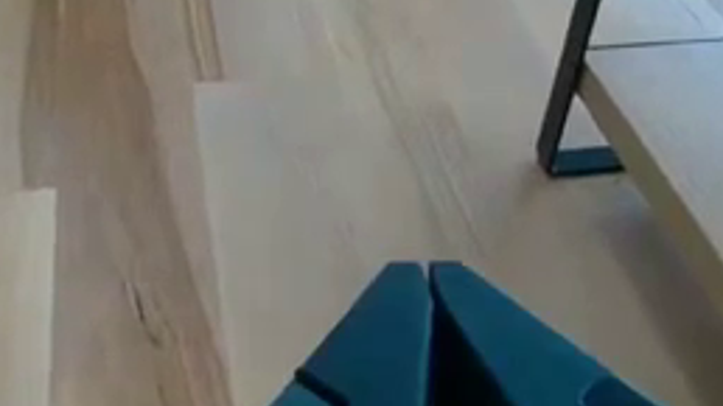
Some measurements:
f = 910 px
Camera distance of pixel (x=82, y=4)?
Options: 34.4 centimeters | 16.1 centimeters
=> 34.4 centimeters
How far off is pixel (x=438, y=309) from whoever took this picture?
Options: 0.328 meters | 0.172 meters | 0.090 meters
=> 0.090 meters
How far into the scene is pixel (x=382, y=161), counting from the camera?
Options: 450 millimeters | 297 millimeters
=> 297 millimeters
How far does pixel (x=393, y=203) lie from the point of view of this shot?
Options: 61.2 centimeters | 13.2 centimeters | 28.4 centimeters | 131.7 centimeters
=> 28.4 centimeters
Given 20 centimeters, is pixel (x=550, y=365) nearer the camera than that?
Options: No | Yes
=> Yes
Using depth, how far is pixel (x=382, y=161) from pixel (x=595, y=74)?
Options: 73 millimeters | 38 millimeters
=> 73 millimeters
